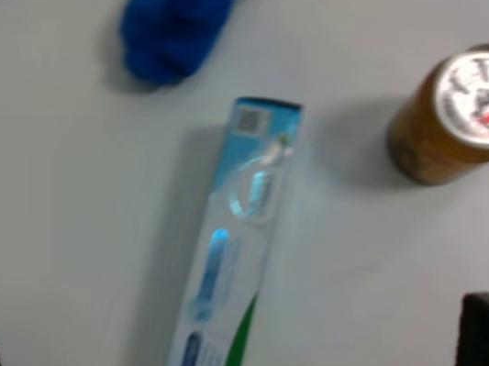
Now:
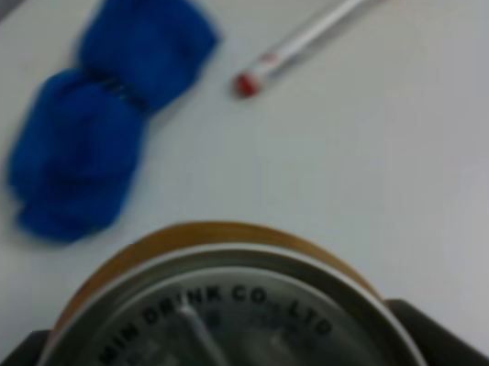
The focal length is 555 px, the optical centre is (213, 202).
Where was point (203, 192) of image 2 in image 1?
[276, 58]
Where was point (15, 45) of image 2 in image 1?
out of view
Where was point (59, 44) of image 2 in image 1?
out of view
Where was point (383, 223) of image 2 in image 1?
hidden
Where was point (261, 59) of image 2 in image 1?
out of view
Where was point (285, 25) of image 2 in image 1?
out of view
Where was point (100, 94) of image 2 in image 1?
out of view
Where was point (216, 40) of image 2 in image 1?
out of view
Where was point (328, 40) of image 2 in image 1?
out of view
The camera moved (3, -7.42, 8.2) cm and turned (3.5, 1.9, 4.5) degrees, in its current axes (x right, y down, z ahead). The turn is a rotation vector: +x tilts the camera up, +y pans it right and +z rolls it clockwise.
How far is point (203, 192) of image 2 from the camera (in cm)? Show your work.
Match in image 1: (276, 58)
Lens distortion: small
Without the rotation = (276, 58) rotated by (-3.5, -1.9, -4.5) degrees = (247, 90)
Disparity in y = 90 - 192 = -102 px
Pixels from centre = 90 - 202 = -112 px
Depth = (focal length * move down - pixels from centre * move ahead) / disparity = (555 * (-7.42) - (-112) * 8.2) / (-102) = (-4118.1 - (-918.4)) / (-102) = -3199.7 / (-102) = 31.4 cm
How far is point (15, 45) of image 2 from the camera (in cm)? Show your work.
Match in image 1: out of view, so can't triangulate
Depth ≈ 34.6 cm
